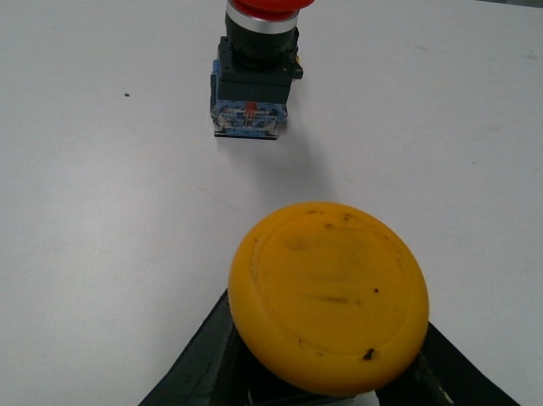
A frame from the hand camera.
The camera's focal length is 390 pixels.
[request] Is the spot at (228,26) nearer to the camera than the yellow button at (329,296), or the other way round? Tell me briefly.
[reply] Pretty sure it's the yellow button at (329,296).
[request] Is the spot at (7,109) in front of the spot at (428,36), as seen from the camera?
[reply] Yes.
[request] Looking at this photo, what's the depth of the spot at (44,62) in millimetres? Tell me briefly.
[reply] 198 mm or so.
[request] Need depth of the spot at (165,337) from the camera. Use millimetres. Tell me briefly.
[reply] Approximately 134 mm.
